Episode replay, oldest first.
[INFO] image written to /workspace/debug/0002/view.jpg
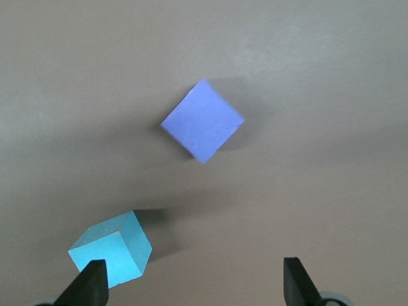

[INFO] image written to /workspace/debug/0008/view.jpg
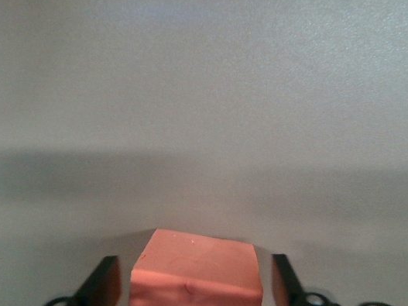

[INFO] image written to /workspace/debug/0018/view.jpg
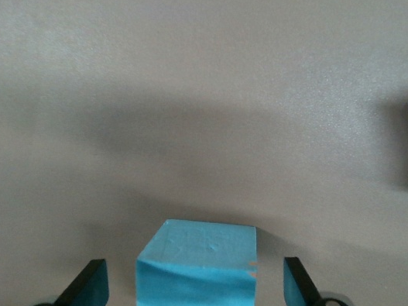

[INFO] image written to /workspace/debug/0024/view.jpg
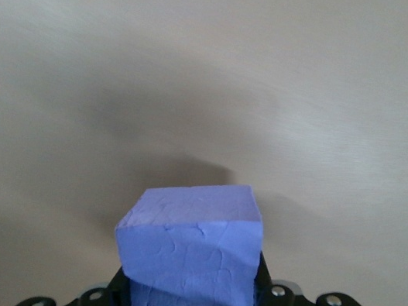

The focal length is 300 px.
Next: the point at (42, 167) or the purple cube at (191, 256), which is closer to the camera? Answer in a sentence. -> When the point at (42, 167) and the purple cube at (191, 256) are compared by distance to the camera, the closer is the purple cube at (191, 256).
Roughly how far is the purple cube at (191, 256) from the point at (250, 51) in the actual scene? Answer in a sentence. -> As the crow flies, the purple cube at (191, 256) to the point at (250, 51) is 5.2 in.
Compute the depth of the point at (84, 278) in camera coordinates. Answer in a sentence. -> Seen from the camera, the point at (84, 278) lies at a depth of 8.9 in.
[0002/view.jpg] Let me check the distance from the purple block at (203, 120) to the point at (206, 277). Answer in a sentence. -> The 3D distance between the purple block at (203, 120) and the point at (206, 277) comes to 8.6 in.
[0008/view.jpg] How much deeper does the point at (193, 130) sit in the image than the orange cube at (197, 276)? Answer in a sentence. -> From the camera, the point at (193, 130) is more distant than the orange cube at (197, 276) by 1.5 in.
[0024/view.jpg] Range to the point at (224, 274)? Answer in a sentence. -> Measured from the camera, the point at (224, 274) is 5.2 in away.
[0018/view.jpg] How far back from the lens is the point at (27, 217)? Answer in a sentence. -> The distance between the lens and the point at (27, 217) is 8.7 in.
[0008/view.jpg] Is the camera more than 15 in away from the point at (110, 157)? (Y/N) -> N
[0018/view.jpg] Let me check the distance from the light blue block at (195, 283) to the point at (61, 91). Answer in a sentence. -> The distance of the light blue block at (195, 283) from the point at (61, 91) is about 6.0 in.
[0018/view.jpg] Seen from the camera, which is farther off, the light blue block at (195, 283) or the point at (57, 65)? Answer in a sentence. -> Measured from the camera, the farther of the light blue block at (195, 283) and the point at (57, 65) is the point at (57, 65).
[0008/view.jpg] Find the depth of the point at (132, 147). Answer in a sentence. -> Measured from the camera, the point at (132, 147) is 7.1 in away.
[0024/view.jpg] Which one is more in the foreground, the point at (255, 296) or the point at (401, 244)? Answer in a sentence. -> In the depth comparison of the point at (255, 296) and the point at (401, 244), the closer one is the point at (255, 296).
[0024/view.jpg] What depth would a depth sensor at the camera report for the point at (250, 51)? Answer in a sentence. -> Looking through the camera, the point at (250, 51) is about 7.6 in away.
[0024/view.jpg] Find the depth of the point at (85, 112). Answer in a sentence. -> The image puts the point at (85, 112) at a depth of 8.2 in.
